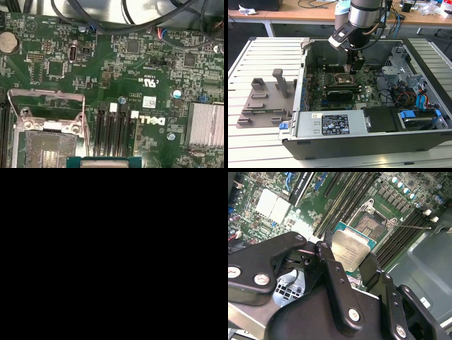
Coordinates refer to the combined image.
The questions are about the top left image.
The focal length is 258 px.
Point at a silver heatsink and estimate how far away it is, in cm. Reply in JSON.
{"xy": [212, 126], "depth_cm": 25.3}
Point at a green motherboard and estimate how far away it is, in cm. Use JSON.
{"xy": [142, 81], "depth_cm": 26.0}
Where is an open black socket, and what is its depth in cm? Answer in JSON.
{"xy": [44, 156], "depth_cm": 26.2}
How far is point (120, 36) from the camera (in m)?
0.256
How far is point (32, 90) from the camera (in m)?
0.258
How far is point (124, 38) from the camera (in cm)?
25.7
